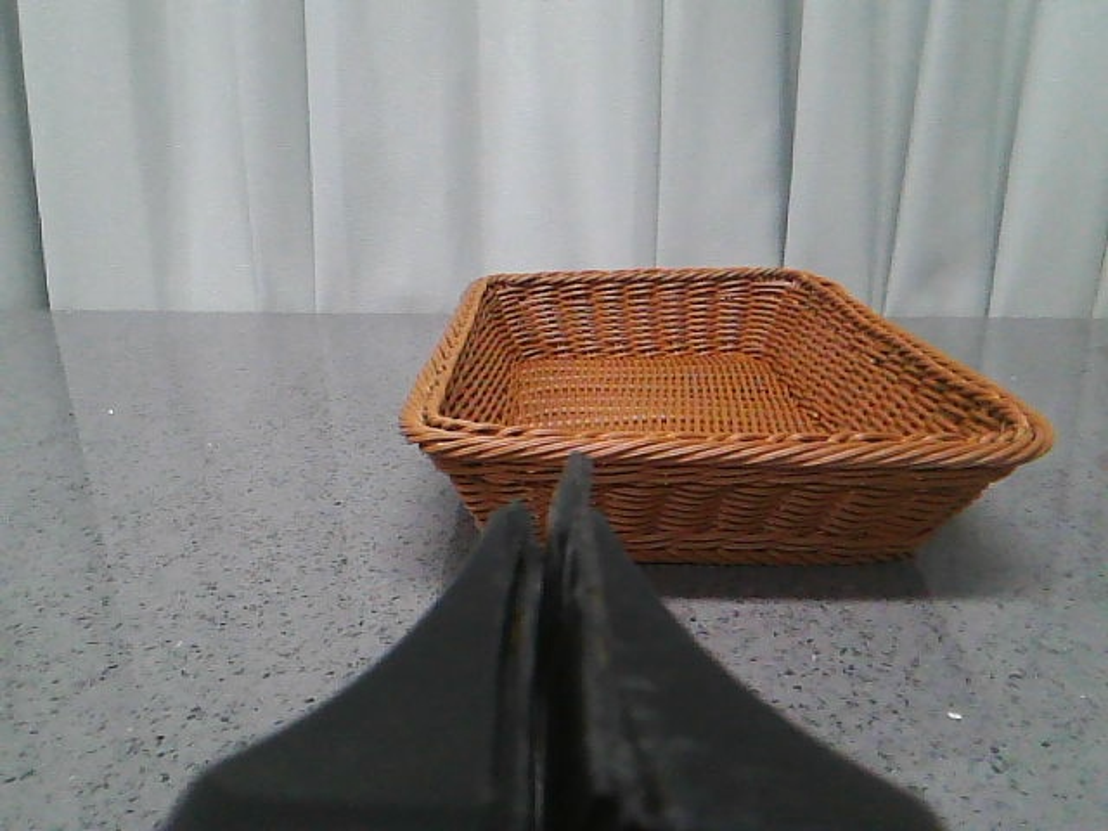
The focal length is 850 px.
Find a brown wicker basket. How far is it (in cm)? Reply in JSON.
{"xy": [729, 459], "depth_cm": 29.2}
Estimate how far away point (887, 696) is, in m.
0.268
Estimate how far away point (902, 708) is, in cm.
26.2
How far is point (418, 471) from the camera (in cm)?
44.1
